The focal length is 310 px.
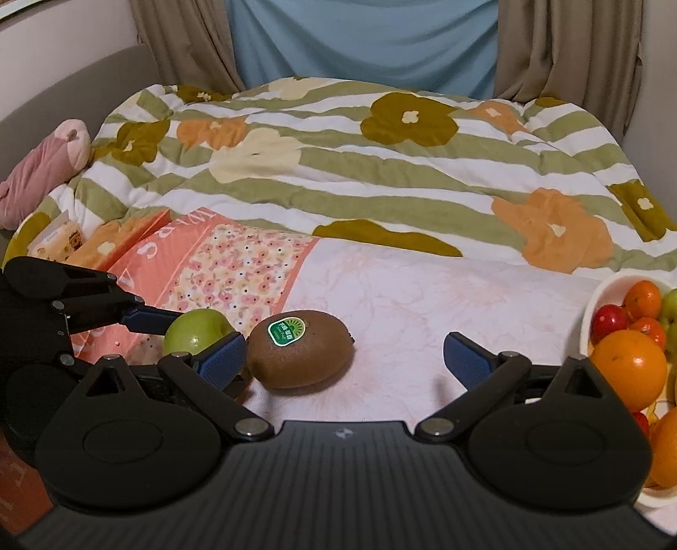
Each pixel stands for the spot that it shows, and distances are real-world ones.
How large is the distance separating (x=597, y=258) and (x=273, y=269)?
57.7 cm

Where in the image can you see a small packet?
[59, 241]

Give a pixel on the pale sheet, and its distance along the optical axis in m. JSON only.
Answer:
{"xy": [422, 296], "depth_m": 0.228}

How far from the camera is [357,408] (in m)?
0.177

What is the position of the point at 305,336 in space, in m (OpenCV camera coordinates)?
(-0.021, 0.042, 0.173)

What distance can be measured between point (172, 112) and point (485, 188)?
1.047 m

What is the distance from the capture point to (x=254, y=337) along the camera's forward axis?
0.583 ft

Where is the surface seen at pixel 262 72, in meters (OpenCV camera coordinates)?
(-0.376, -0.884, 1.247)

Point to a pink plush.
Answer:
(43, 169)

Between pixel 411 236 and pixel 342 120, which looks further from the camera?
pixel 342 120

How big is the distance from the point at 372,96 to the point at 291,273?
2.581 feet

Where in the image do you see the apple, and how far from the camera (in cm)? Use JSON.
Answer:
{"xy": [194, 332], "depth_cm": 16.5}

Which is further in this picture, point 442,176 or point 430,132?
point 430,132

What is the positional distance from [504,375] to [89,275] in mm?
217

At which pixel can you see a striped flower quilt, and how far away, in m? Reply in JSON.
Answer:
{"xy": [338, 169], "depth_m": 0.659}

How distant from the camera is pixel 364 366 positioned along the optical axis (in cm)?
19.5

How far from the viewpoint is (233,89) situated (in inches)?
47.19

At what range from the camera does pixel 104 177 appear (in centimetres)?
64.6

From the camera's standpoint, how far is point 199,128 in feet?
2.652

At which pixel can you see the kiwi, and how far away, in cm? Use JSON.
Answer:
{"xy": [300, 348], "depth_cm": 17.0}

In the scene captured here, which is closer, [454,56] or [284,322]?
[284,322]

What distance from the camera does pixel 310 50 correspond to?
114.3cm

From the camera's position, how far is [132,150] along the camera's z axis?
0.740 m
